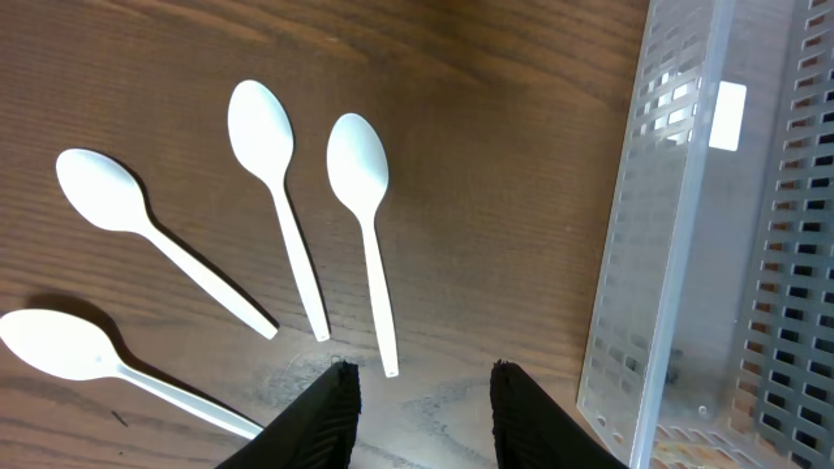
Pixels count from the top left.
For alignment with the white spoon located at (357, 164), what lateral step should the arm take? Answer in inches. Tell me briefly. Something like 1.5 inches left.
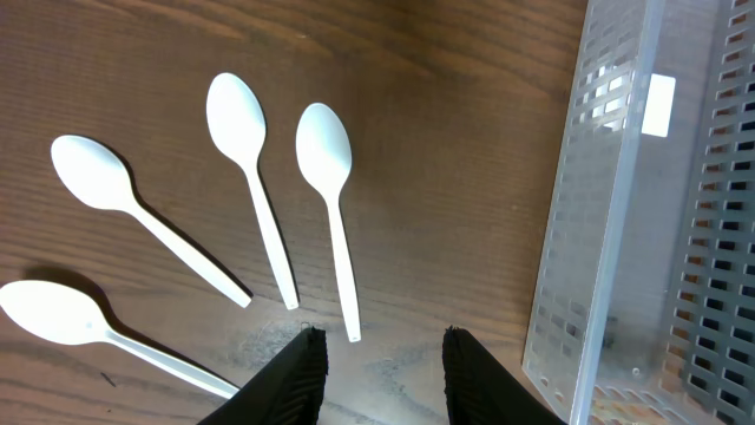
For alignment with the white spoon located at (53, 311), what lateral step should the arm take? Answer in inches. Tell me briefly. Something like 8.5 inches left.
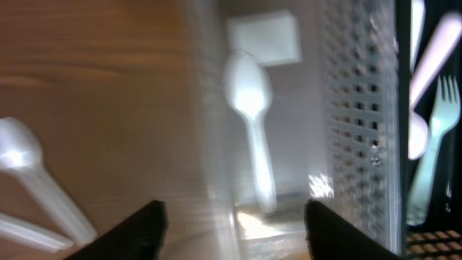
For alignment with the white fork located at (446, 107), what lateral step should the arm take? Answer in inches. Tell me briefly. Something like 8.8 inches right.
